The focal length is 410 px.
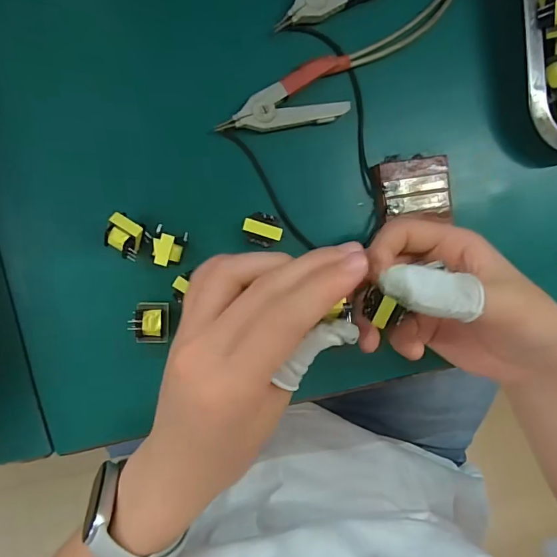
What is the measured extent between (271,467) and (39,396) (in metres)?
0.211

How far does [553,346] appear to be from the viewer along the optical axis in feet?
0.738

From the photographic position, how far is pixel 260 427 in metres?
0.200

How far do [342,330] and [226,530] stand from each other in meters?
0.255

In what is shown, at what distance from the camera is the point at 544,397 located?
238mm

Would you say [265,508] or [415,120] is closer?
[415,120]

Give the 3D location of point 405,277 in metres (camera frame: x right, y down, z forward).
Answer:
(0.060, 0.000, 0.192)

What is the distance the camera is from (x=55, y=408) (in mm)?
279

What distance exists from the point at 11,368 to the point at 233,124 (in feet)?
0.687

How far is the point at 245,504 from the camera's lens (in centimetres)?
36.5

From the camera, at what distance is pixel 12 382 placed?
0.258m

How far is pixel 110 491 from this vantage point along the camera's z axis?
231 millimetres

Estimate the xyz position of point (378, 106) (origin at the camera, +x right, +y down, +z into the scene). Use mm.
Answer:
(69, -118, 282)

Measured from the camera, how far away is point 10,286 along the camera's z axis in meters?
0.263

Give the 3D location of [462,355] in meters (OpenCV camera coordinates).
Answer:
(0.112, 0.047, 0.249)

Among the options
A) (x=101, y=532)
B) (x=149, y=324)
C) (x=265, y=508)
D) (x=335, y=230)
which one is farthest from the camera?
(x=265, y=508)

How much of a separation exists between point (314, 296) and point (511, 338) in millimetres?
128

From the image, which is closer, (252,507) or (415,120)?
(415,120)

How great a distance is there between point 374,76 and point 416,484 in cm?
36.7

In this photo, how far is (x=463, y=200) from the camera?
291mm

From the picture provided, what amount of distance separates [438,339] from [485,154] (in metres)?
0.143

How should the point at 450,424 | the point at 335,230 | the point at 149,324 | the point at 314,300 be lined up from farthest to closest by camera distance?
the point at 450,424 > the point at 335,230 > the point at 149,324 > the point at 314,300

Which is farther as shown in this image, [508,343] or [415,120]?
[415,120]
